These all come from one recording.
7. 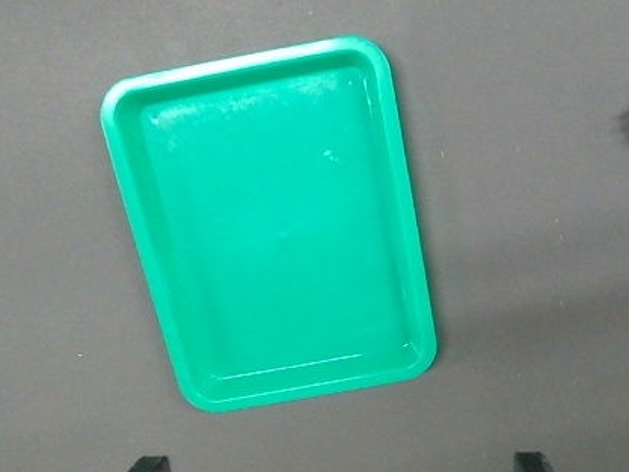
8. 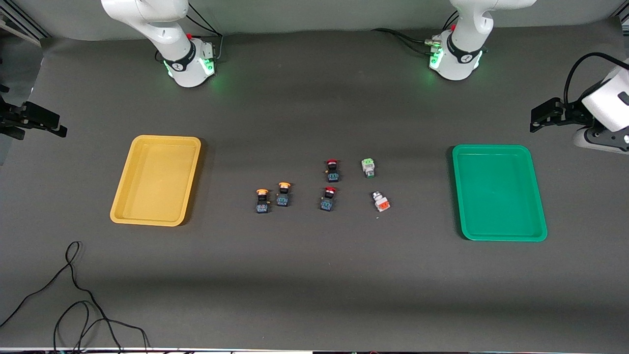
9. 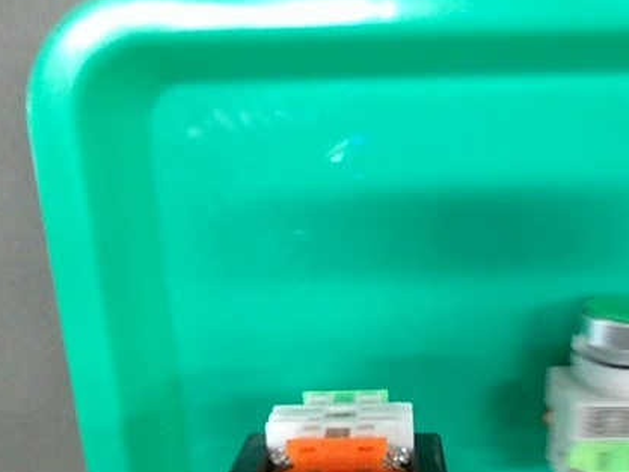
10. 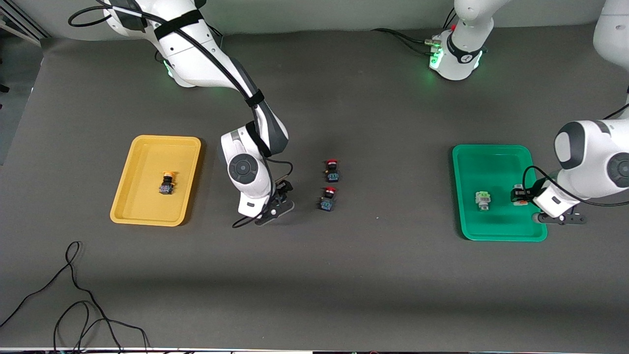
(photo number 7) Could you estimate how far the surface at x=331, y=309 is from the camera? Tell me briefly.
About 60 centimeters.
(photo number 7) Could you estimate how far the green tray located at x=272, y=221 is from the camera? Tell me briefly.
Somewhere near 59 centimeters.
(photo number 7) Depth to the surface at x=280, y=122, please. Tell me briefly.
Approximately 57 centimeters.
